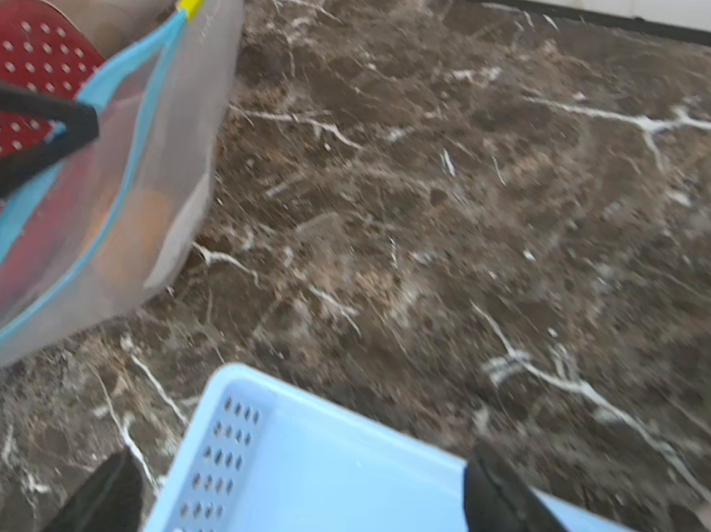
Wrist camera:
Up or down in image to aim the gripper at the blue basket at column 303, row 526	down
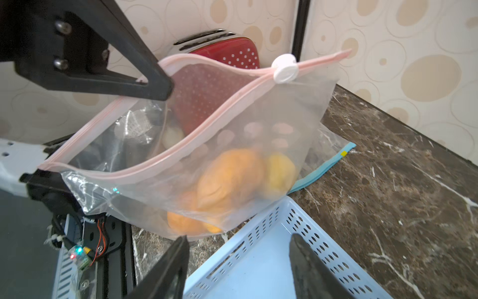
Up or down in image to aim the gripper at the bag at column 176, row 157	up
